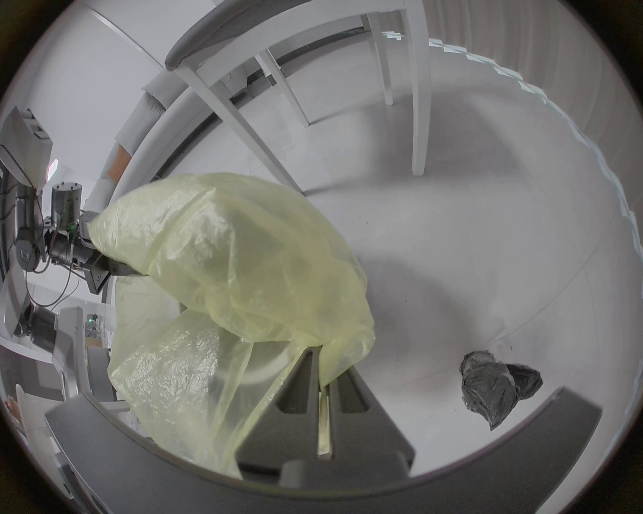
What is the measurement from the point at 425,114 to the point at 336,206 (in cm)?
28.3

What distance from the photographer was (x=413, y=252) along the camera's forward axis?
0.33 meters

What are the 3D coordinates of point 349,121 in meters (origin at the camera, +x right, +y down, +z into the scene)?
(0.102, -0.487, 0.522)

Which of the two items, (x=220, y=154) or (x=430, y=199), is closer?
(x=430, y=199)

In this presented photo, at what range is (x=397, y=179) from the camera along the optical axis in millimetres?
391

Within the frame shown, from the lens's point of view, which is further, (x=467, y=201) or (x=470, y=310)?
(x=467, y=201)

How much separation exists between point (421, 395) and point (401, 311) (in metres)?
0.17

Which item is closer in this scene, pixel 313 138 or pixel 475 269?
pixel 475 269

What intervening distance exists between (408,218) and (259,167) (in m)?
0.59

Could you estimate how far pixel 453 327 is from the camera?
0.862 feet

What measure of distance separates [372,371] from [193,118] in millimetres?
1866

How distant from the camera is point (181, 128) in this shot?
0.98 meters

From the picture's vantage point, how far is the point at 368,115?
49.9cm

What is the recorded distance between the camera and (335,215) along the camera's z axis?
0.43m

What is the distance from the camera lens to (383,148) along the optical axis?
433 mm

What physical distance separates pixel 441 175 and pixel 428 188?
56 millimetres

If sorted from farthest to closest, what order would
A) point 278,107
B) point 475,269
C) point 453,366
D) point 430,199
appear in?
point 278,107, point 430,199, point 475,269, point 453,366

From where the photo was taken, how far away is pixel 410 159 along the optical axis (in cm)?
39.2

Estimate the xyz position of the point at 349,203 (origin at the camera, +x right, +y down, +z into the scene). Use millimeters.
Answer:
(71, -135, 422)

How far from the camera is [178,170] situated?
1.17 meters

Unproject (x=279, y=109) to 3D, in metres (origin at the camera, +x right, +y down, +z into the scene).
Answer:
(-0.227, -0.812, 0.761)

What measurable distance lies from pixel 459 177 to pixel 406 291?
31.3cm

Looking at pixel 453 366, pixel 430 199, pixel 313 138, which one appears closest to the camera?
pixel 453 366
